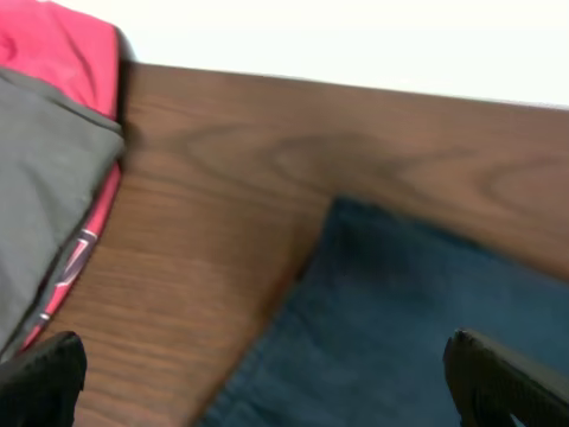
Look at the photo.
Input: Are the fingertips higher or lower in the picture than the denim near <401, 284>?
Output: lower
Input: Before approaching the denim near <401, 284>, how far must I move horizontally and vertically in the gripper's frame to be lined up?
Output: 110 millimeters to the right / 116 millimeters down
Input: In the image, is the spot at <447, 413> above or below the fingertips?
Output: below
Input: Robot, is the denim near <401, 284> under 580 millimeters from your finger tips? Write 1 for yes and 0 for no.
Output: 1
